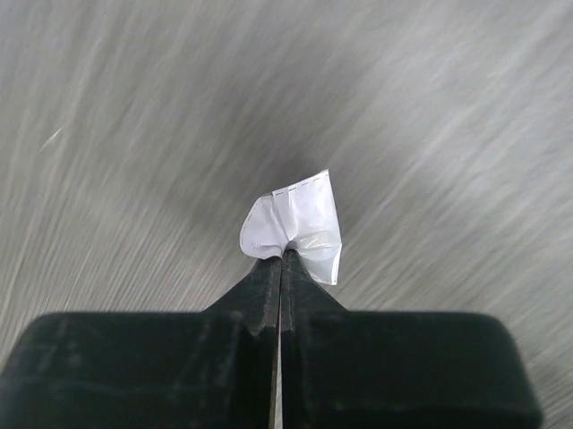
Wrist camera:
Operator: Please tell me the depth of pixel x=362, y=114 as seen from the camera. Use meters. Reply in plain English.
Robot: 0.135 m from the camera.
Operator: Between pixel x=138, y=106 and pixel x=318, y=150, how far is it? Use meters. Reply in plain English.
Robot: Close to 0.078 m.
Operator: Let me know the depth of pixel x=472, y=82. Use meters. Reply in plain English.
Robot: Approximately 0.126 m.
